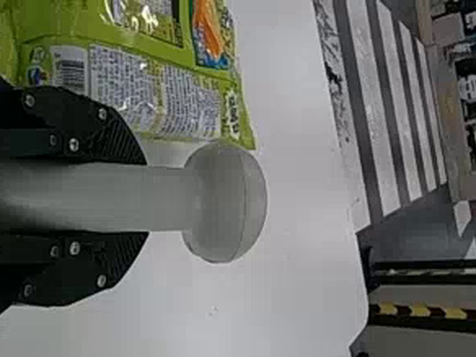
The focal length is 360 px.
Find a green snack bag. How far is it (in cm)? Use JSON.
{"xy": [108, 49], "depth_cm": 23.8}
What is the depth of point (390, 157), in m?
3.459
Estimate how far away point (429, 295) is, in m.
2.295
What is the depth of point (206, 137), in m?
0.326
